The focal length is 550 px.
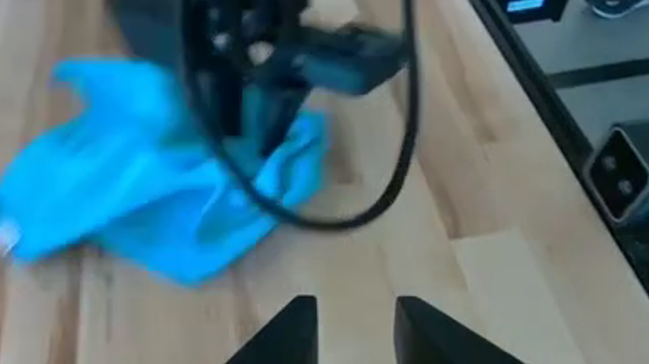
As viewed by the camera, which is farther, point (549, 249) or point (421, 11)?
point (421, 11)

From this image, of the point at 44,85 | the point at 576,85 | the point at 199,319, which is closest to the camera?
the point at 199,319

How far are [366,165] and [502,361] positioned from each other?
29.3cm

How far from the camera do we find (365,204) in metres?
0.34

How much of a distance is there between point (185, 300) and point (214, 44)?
0.460ft

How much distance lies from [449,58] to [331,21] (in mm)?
106

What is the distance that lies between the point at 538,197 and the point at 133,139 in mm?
249

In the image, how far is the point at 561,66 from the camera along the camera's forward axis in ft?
5.54

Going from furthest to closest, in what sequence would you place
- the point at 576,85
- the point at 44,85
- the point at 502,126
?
the point at 576,85 → the point at 44,85 → the point at 502,126

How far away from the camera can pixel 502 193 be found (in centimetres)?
34.6

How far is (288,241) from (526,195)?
0.15 meters

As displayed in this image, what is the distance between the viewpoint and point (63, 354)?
0.29 meters

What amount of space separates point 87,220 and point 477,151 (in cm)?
24.9

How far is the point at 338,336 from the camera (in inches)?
11.35

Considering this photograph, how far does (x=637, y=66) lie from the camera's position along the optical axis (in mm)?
1678

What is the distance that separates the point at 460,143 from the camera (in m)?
0.38

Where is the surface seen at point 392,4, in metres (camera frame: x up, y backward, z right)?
(0.151, -0.482, 0.058)

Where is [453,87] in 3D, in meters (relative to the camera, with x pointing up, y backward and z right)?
(0.069, -0.412, 0.094)

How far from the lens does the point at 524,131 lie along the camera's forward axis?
38.1 cm

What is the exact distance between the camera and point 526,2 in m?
0.73

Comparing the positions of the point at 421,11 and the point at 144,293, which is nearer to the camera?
the point at 144,293

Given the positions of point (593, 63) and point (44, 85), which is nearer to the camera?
point (44, 85)

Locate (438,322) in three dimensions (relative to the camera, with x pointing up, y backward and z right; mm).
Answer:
(-24, -90, 19)
